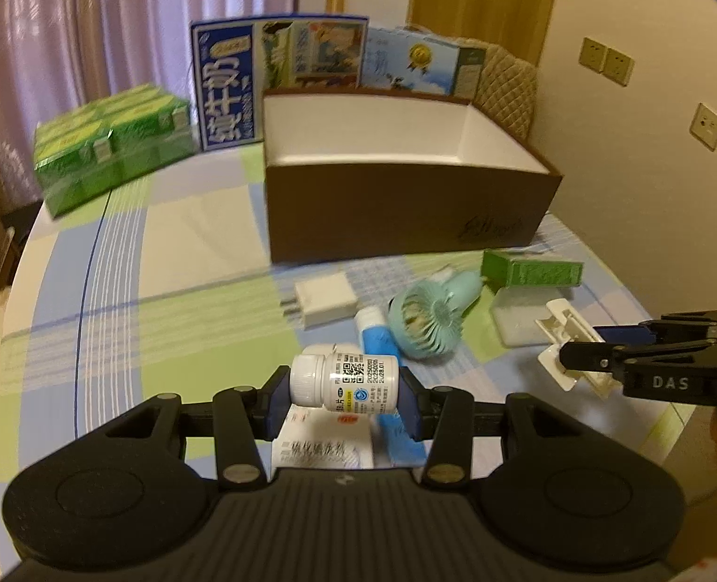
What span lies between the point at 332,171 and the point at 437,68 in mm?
389

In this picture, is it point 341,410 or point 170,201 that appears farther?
point 170,201

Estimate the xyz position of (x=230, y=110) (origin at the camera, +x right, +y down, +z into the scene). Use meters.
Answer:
(-0.201, -0.287, 0.477)

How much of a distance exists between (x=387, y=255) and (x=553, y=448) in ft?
1.11

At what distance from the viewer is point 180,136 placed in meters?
0.46

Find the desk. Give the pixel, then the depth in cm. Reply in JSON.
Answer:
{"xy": [119, 281], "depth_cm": 31.9}

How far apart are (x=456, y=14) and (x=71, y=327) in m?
0.94

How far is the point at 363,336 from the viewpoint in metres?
0.29

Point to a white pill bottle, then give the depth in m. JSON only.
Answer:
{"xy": [346, 383], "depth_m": 0.141}

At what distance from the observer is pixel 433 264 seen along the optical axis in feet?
1.29

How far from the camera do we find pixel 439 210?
354mm

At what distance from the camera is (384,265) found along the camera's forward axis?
382 millimetres

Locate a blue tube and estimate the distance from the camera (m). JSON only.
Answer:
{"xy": [379, 340], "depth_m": 0.284}

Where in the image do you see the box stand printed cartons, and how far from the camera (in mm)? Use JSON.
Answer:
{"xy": [278, 70], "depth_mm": 459}

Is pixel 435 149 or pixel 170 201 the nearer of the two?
pixel 170 201

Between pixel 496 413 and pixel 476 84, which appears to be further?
pixel 476 84

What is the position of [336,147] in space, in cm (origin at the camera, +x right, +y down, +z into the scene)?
(-3.4, -22.8, 52.5)

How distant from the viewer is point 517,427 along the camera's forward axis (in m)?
0.08

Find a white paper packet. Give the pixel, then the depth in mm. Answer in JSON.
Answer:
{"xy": [320, 441], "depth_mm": 207}

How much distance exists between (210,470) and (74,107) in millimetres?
1533

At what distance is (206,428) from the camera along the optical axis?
9.3cm

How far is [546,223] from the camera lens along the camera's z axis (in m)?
0.49
